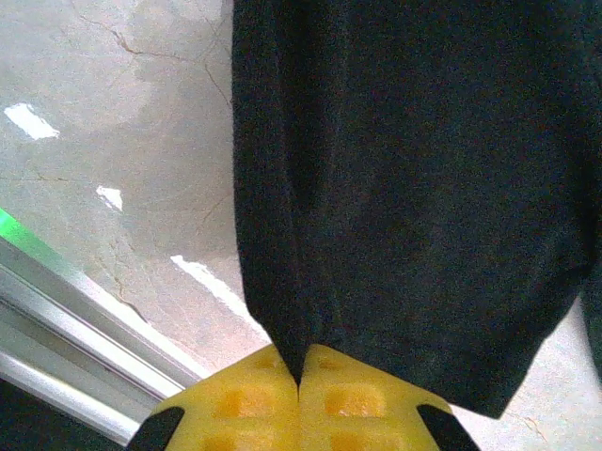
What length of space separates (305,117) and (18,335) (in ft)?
0.380

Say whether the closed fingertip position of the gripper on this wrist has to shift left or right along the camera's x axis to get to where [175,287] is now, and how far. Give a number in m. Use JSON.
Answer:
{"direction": "left", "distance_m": 0.040}

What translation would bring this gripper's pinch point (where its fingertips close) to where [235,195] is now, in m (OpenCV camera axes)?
(-0.018, -0.044, 0.016)

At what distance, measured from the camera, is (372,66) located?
10.8 cm

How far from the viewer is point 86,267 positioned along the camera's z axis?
0.111 m

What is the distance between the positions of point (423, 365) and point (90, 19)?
0.528 feet

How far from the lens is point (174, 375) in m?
0.142

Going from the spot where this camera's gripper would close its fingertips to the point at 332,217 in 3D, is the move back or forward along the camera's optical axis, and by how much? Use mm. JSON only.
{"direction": "forward", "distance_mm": 28}

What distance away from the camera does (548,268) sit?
15.3cm

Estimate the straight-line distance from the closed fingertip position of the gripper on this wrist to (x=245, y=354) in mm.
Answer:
50

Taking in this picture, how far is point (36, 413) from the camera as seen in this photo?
4.90 inches

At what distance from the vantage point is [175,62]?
0.096 meters

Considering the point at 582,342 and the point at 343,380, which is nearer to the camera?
the point at 343,380

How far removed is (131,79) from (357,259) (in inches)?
3.50

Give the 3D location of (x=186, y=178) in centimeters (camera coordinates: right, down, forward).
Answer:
(-3.2, -1.4, 10.8)

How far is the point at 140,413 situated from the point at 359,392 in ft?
0.359

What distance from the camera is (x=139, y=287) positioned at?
11.7 cm

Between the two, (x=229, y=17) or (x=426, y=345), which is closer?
(x=229, y=17)

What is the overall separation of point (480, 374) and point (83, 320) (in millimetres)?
160

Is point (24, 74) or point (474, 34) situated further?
point (474, 34)

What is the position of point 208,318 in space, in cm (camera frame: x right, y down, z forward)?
(-3.0, 3.2, 12.7)

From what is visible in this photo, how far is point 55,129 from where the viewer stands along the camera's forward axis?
95 millimetres

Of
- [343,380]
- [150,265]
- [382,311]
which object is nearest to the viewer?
[343,380]

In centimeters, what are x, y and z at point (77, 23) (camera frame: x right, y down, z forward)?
(-5.3, -4.9, 8.8)

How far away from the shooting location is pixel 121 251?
112mm

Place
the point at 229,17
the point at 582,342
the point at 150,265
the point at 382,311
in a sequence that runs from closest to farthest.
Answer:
the point at 229,17
the point at 150,265
the point at 382,311
the point at 582,342

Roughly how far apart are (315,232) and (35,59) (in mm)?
87
